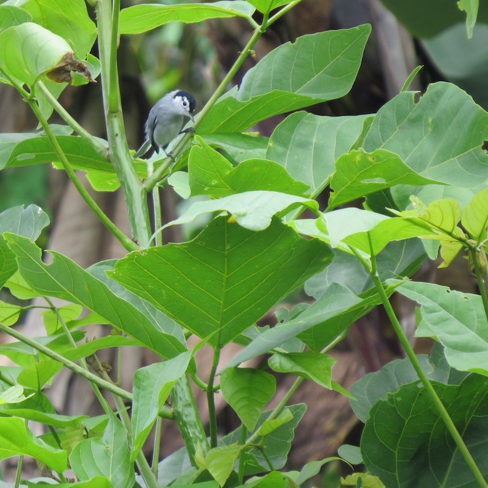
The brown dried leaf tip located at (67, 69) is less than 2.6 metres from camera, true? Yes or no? yes
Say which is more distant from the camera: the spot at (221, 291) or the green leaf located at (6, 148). the green leaf located at (6, 148)
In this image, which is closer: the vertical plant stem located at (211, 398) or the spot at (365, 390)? the vertical plant stem located at (211, 398)
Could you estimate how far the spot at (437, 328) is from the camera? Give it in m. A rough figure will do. 1.2 metres
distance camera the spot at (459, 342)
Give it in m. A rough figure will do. 1.2 metres
